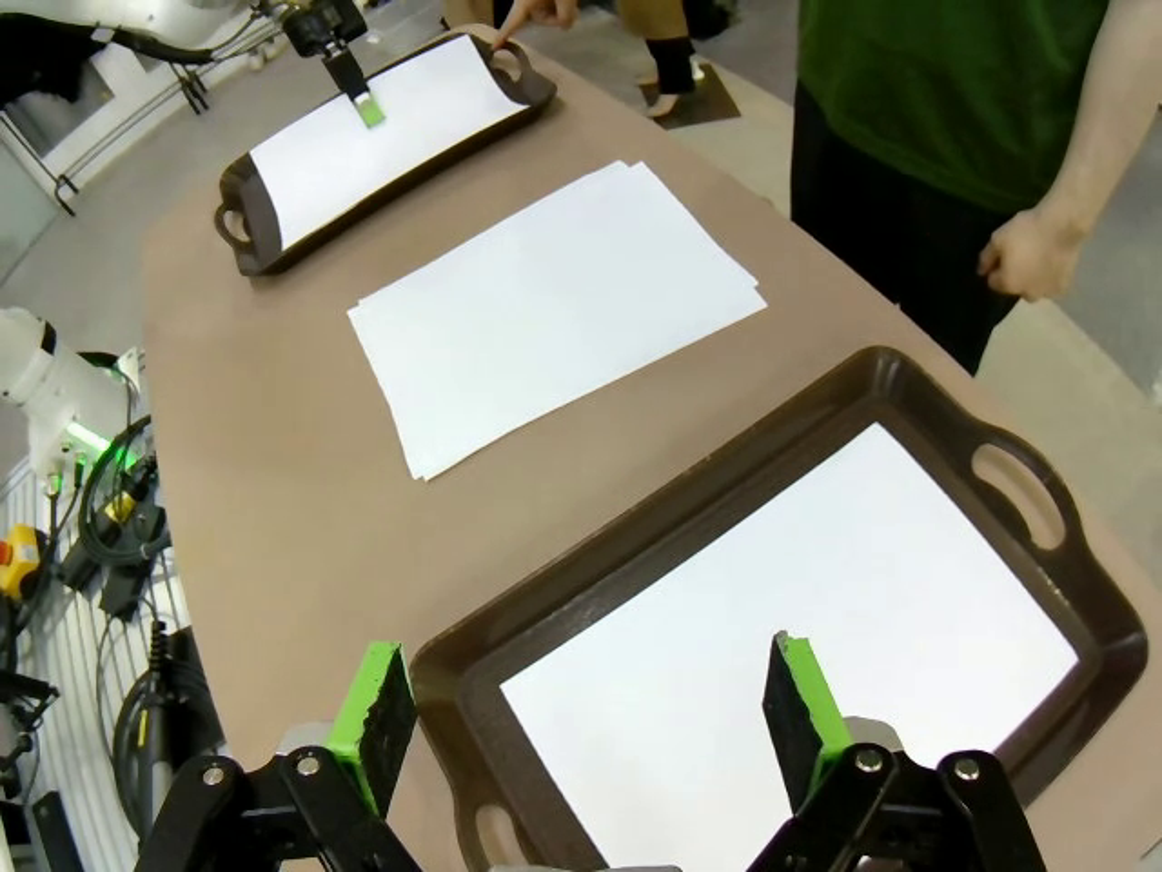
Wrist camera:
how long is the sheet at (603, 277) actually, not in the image 11.6 inches
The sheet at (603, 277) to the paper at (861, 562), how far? 11.8 inches
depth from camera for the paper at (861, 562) 14.4 inches
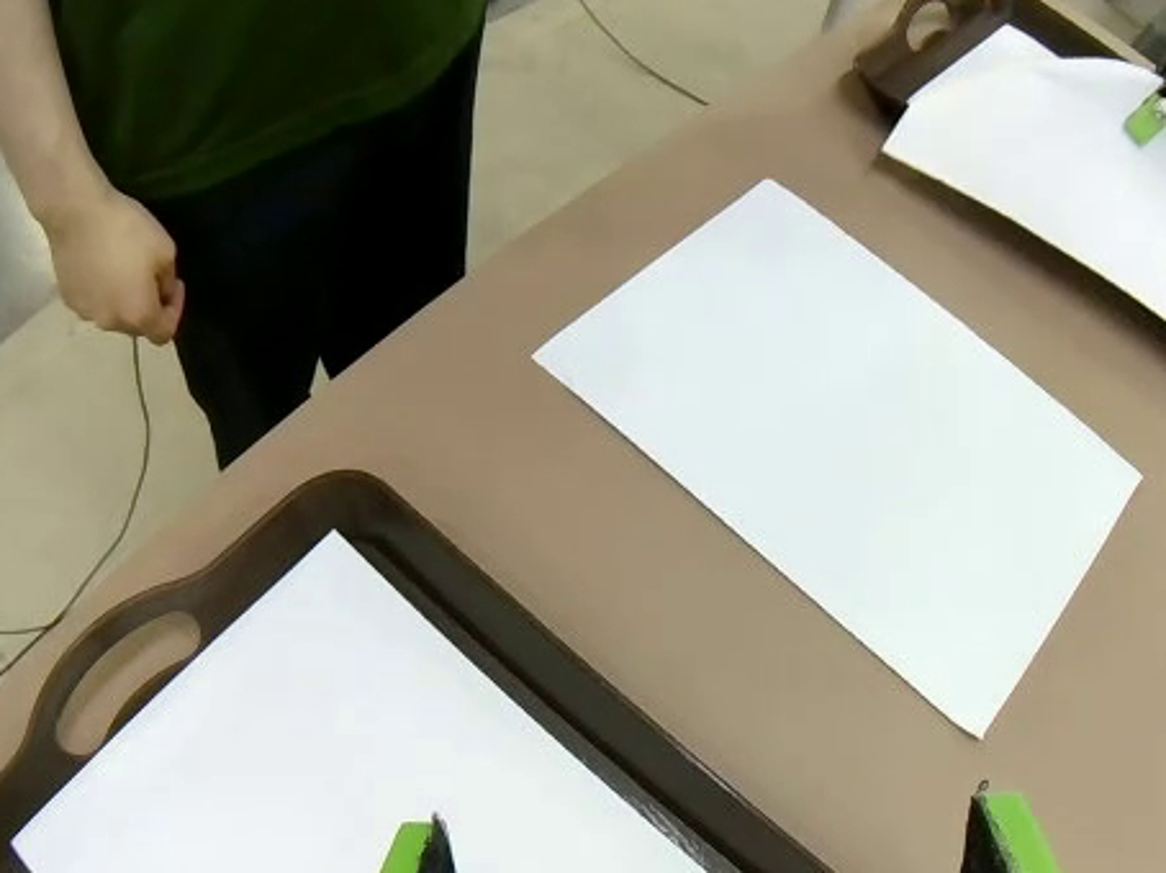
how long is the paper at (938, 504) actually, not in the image 11.6 inches
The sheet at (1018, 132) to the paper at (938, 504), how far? 13.6 inches
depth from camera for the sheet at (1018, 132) 24.4 inches
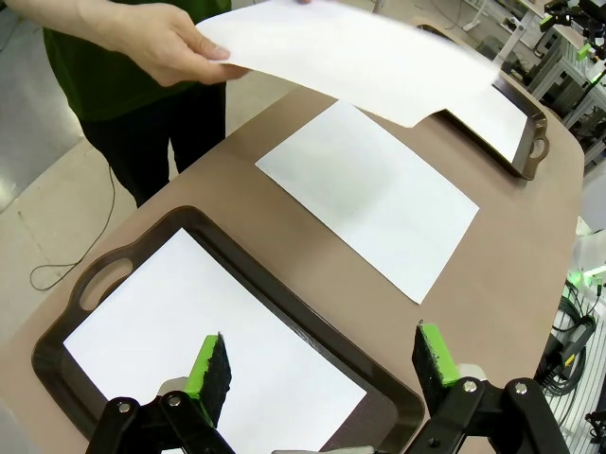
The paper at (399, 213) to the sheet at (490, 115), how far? 14.6 inches
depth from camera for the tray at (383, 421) 13.9 inches
